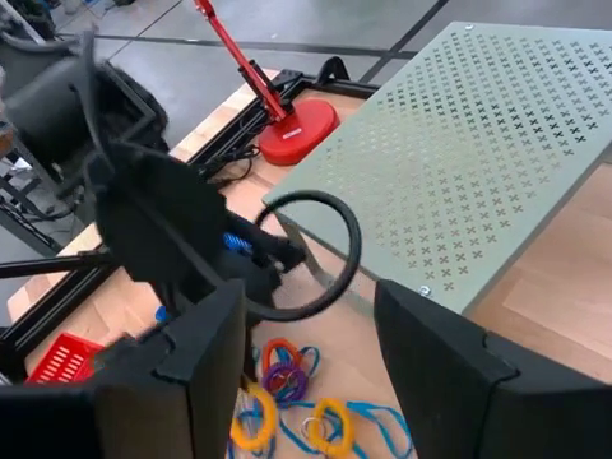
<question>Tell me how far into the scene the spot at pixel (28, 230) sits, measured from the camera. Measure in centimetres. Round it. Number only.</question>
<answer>174</answer>
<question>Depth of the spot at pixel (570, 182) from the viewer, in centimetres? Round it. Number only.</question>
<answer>31</answer>
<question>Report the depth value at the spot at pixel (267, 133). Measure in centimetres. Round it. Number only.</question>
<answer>75</answer>
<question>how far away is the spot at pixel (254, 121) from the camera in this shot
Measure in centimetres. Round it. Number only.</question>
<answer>81</answer>
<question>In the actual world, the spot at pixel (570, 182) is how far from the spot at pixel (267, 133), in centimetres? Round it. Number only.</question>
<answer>53</answer>
